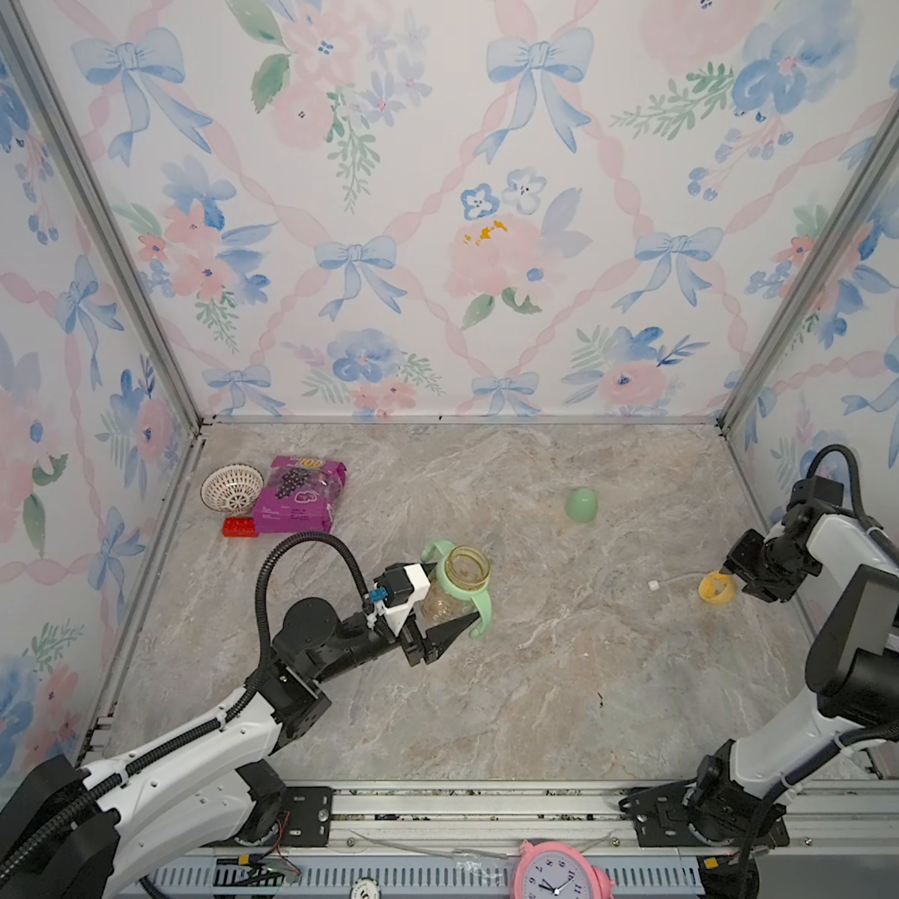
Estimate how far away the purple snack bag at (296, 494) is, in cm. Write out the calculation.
Edges: (255, 494), (338, 494)
Actual size: about 15.0 cm
Size in pixels = 338 - 255 = 83 px
Focal length: about 560 px
Distance from the camera = focal length * actual size / size in pixels = 560 * 15.0 / 83 = 101.2 cm
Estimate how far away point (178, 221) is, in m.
0.93
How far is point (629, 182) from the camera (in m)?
0.89
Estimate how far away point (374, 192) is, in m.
0.90
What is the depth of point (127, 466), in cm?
101.8
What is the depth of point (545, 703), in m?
0.86
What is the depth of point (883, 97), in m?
0.79
